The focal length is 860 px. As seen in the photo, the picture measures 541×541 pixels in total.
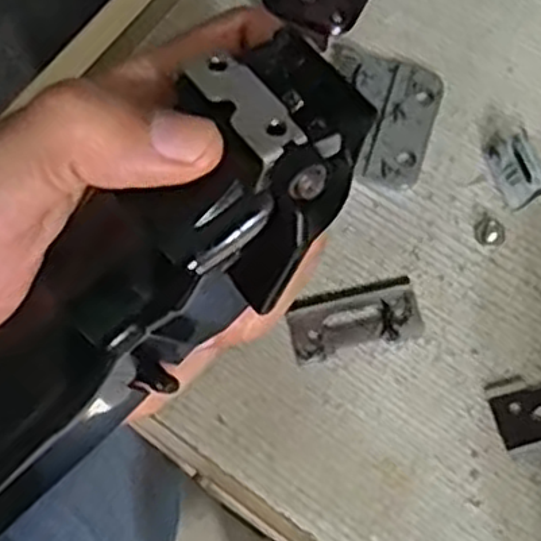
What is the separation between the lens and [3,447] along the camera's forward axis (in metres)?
0.22

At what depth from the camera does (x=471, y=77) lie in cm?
29.3

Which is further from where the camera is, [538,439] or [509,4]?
[509,4]

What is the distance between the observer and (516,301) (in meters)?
0.27

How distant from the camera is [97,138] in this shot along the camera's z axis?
0.593 feet

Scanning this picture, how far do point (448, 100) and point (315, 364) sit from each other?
102 mm

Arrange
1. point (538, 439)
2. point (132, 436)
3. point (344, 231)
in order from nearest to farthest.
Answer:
point (538, 439), point (344, 231), point (132, 436)

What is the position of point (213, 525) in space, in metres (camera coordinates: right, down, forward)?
(-0.071, 0.322, 1.094)

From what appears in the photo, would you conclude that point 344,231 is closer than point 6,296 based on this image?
No

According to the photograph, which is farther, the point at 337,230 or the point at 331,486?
the point at 337,230

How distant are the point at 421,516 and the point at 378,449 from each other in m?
0.02

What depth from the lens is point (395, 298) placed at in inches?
10.47

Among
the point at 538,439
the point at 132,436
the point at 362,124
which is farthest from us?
the point at 132,436

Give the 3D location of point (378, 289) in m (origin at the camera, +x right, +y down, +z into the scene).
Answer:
(0.034, 0.006, 0.269)

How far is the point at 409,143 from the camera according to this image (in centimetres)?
28.4

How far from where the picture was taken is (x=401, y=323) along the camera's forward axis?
0.26 meters

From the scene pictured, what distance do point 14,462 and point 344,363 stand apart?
9.9 cm

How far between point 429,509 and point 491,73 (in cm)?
14.7

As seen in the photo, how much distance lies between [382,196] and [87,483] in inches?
16.19

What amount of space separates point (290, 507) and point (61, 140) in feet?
0.42

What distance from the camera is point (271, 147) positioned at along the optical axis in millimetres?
186

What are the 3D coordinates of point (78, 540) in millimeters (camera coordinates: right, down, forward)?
(-129, 182, 586)

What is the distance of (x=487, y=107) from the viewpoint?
288 millimetres
